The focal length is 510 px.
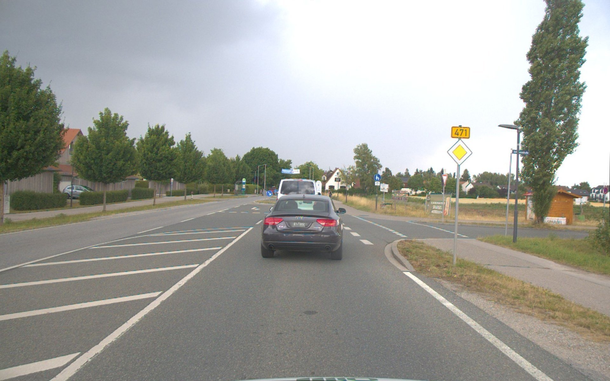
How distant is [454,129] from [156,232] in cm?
1057

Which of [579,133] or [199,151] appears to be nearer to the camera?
[579,133]

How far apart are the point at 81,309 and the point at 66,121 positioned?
2109 cm

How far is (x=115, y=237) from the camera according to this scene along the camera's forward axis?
1570cm

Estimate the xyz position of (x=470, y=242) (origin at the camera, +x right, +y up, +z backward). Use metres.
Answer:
(5.86, -1.91, -18.78)

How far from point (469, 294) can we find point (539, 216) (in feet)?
87.3

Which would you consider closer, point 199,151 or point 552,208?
point 552,208

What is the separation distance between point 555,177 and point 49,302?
30.5 m

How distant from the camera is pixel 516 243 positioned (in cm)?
1755

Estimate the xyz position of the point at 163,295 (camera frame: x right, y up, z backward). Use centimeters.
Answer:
(-208, -146, -728)

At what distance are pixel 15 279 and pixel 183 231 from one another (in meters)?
9.69

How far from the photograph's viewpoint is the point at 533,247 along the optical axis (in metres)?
16.3

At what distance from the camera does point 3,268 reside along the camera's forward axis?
378 inches

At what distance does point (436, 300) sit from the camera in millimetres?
7264

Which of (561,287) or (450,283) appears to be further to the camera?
(561,287)

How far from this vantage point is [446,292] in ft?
25.5

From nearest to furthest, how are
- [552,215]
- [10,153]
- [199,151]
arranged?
[10,153]
[552,215]
[199,151]

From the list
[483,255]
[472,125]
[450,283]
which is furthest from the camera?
[483,255]

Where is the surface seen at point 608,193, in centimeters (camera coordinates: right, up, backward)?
(1805, -34, -3104)

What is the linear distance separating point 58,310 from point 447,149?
26.8ft

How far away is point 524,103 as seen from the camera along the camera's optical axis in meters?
32.1

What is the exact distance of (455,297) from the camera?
7.47 m

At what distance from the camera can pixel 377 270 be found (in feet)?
32.2
